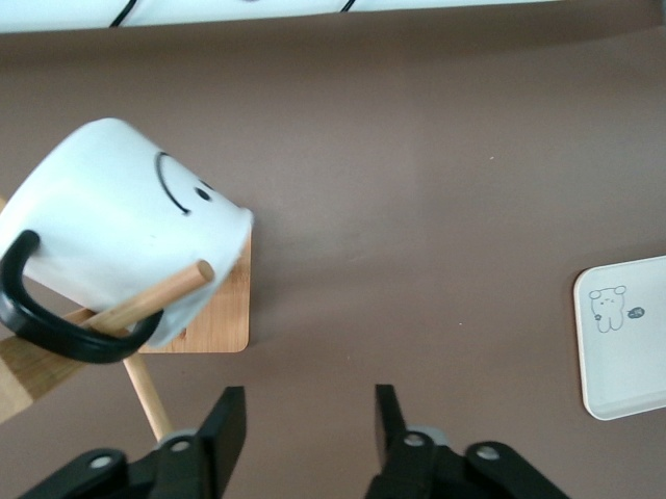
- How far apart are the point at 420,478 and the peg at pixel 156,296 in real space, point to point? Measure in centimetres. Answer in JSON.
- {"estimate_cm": 11.1}
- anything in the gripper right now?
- No, the jaws are open and empty.
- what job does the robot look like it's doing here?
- Probably moving a mug between a rack and a tray.
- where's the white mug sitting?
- The mug is hanging by its handle on a peg of the wooden rack.
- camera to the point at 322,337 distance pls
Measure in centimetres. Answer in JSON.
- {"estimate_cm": 49.4}
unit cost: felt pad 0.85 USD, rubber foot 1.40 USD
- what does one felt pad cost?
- 0.85 USD
